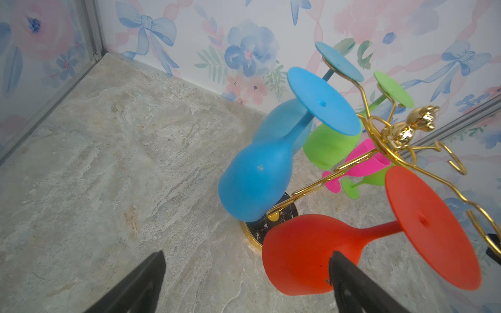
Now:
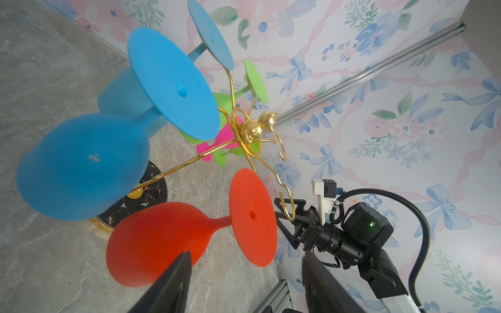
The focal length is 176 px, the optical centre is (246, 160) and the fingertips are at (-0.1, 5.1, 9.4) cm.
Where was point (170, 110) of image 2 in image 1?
[320, 113]
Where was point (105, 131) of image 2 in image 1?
[266, 148]
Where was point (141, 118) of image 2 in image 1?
[288, 135]
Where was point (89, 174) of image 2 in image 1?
[257, 180]
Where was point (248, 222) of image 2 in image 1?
[420, 229]
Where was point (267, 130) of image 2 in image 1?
[422, 129]
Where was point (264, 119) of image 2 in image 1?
[416, 117]
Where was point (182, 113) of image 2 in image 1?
[326, 115]
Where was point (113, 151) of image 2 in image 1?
[270, 161]
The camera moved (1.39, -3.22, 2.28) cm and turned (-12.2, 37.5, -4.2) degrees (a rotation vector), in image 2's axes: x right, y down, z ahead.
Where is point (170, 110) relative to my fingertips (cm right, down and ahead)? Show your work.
In image 1: (320, 113)
Lens distortion: small
Corrected for the turn = (320, 113) rotated by (12.2, -37.5, 4.2) degrees = (205, 74)
Shift in y = 74 - 110 = -36 px
Pixels from centre = 74 - 160 = -86 px
Depth = (focal length * move down - pixels from centre * move ahead) / shift = (176 * (-3.22) - (-86) * 2.28) / (-36) = (-566.72 - (-196.08)) / (-36) = -370.64 / (-36) = 10.3 cm
Right of the camera = (x - centre x) * depth / focal length = (170 - 246) * 10.3 / 176 = -4.4 cm
Down from the camera = (y - centre y) * depth / focal length = (110 - 160) * 10.3 / 176 = -2.9 cm
From the fingertips = (right, down, depth) - fingertips = (-4.4, -2.9, 10.3) - (-0.1, 5.1, 9.4) = (-4.3, -8.0, 0.9) cm
If I closed now, would that point be between the fingertips? no
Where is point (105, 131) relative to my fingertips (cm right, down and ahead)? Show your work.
In image 1: (266, 148)
Lens distortion: small
Corrected for the turn = (266, 148) rotated by (12.2, -37.5, 4.2) degrees = (141, 99)
Shift in x = 141 - 105 = 36 px
Pixels from centre = 141 - 246 = -105 px
Depth = (focal length * move right - pixels from centre * move ahead) / shift = (176 * 1.39 - (-105) * 2.28) / 36 = (244.64 - (-239.4)) / 36 = 484.04 / 36 = 13.4 cm
Right of the camera = (x - centre x) * depth / focal length = (105 - 246) * 13.4 / 176 = -10.7 cm
Down from the camera = (y - centre y) * depth / focal length = (131 - 160) * 13.4 / 176 = -2.2 cm
From the fingertips = (right, down, depth) - fingertips = (-10.7, -2.2, 13.4) - (-0.1, 5.1, 9.4) = (-10.6, -7.3, 4.0) cm
If I closed now, would that point be between the fingertips? no
